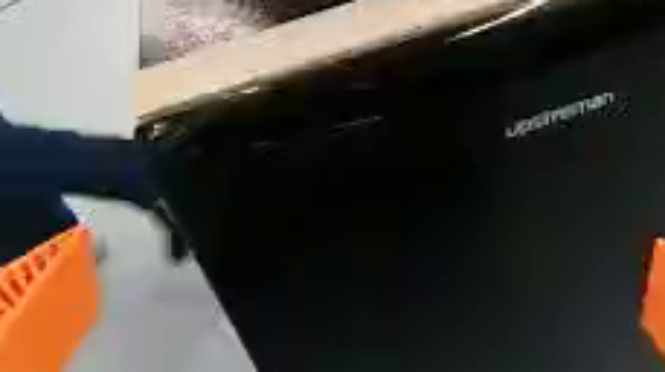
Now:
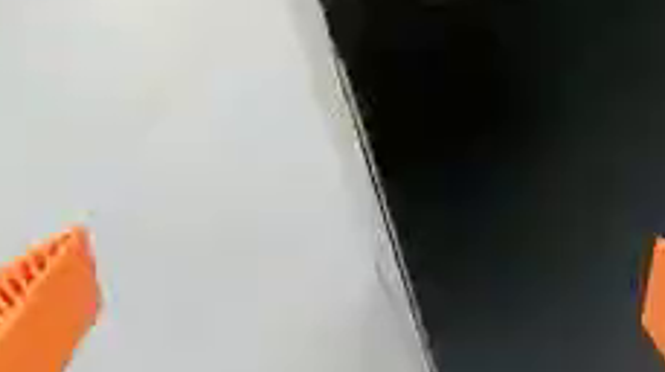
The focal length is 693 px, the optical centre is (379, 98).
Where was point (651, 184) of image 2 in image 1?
[494, 299]
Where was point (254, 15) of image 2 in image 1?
hidden
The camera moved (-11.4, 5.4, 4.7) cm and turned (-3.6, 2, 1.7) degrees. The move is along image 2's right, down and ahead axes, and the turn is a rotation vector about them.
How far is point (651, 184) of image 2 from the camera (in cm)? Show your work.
Match in image 1: (494, 299)
Lens distortion: small
Without the rotation = (494, 299) rotated by (3.6, -2, -1.7) degrees = (473, 249)
Disparity in x = 473 − 651 = -178 px
Pixels from centre = 473 − 379 = 94 px
Depth = (focal length × move right − pixels from centre × move ahead) ÷ disparity = (693 × (-11.4) − 94 × 4.7) ÷ (-178) = (-7900.2 − 441.8) ÷ (-178) = -8342 ÷ (-178) = 46.9 cm
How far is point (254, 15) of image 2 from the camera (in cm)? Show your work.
Match in image 1: hidden, so can't triangulate
Depth ≈ 175.7 cm
